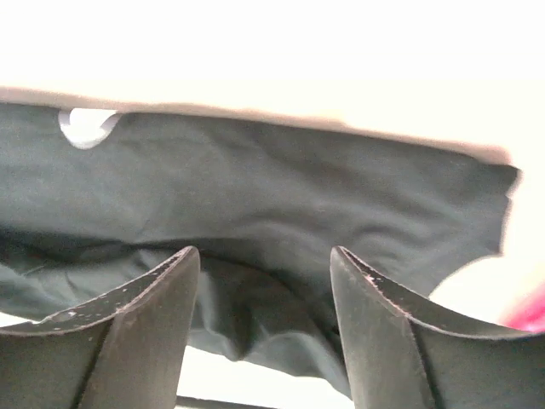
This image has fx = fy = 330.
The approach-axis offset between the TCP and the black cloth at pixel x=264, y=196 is 5.0 centimeters.
